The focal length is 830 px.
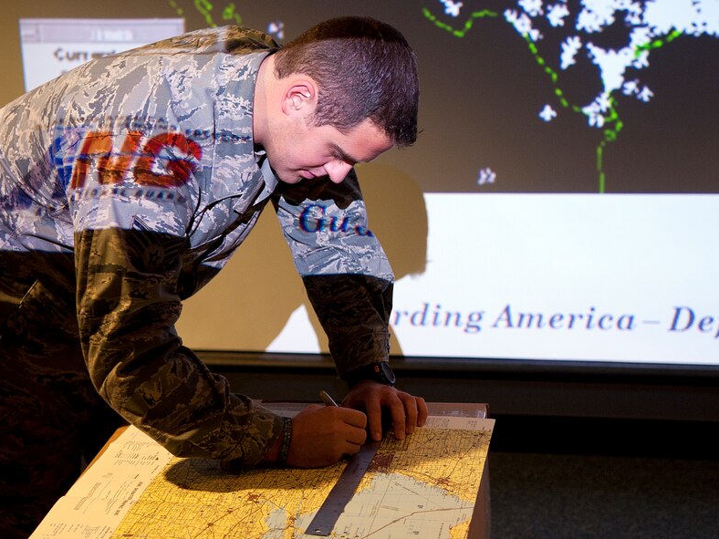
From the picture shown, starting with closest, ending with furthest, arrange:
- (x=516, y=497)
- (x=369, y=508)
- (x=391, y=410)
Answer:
(x=369, y=508) < (x=391, y=410) < (x=516, y=497)

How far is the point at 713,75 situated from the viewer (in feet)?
6.99

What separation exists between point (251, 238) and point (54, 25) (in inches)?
30.9

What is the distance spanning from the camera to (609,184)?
7.29ft

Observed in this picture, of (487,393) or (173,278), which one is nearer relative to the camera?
(173,278)

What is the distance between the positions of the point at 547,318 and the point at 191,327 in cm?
103

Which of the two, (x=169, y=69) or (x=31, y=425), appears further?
(x=31, y=425)

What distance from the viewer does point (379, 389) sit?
1.30 metres

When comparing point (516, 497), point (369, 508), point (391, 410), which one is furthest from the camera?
point (516, 497)

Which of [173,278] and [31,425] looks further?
[31,425]

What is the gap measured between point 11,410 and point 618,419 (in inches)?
65.3

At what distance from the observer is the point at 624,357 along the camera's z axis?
2.31m

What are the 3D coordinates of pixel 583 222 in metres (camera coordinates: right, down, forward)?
(0.61, -0.13, 2.25)

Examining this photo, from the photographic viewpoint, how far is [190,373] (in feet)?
3.45

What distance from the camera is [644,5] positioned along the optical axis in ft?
6.89

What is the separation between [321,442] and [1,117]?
71 centimetres

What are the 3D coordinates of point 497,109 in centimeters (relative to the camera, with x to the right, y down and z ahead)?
(37, -43, 221)

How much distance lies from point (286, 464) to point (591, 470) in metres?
1.47

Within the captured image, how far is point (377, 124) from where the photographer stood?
1.14 m

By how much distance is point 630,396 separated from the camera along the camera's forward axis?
92.2 inches

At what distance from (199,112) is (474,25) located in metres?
1.25

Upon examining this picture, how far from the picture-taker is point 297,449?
44.8 inches

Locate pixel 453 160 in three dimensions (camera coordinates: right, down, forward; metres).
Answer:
(0.26, -0.30, 2.26)
